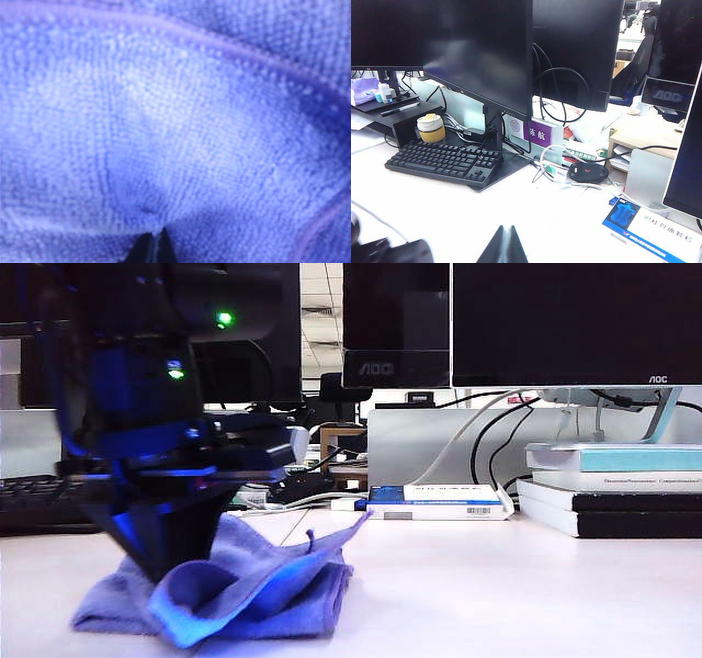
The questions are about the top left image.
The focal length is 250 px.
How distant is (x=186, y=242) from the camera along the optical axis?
9.4 cm

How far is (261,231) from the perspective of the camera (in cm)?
9.5

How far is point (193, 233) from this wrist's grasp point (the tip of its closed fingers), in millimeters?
15

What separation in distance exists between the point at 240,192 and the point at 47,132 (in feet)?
0.245

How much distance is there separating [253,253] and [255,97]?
5.7 cm

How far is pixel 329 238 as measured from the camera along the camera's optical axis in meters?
0.091

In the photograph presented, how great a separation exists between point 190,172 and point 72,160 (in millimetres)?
44

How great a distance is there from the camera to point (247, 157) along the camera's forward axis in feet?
0.318

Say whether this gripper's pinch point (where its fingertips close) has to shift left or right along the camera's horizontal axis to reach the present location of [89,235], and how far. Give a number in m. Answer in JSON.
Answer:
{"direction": "left", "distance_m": 0.026}

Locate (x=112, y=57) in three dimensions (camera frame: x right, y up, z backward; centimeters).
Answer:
(-2.2, 2.5, -8.3)

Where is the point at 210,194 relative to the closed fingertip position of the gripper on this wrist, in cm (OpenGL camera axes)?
(2.1, 1.3, -0.4)

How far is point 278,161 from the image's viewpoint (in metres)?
0.096

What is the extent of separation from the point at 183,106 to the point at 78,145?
1.59 inches

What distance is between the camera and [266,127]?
0.094m

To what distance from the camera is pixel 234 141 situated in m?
0.096

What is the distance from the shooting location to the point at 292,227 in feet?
0.309

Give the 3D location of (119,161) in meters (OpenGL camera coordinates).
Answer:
(-0.023, -0.011, -0.094)

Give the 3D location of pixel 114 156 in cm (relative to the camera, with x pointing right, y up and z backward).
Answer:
(-2.5, -0.9, -9.3)

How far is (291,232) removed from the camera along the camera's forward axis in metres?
0.094

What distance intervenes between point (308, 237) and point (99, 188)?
0.260ft

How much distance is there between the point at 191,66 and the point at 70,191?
6.4cm
